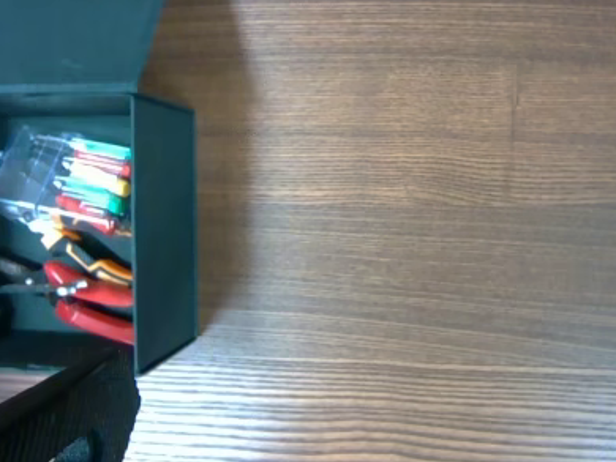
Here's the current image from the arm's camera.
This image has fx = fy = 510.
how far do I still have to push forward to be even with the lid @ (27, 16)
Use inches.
11.5 in forward.
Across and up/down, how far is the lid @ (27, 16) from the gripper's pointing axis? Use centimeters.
It's 24.6 cm to the left and 3.5 cm up.
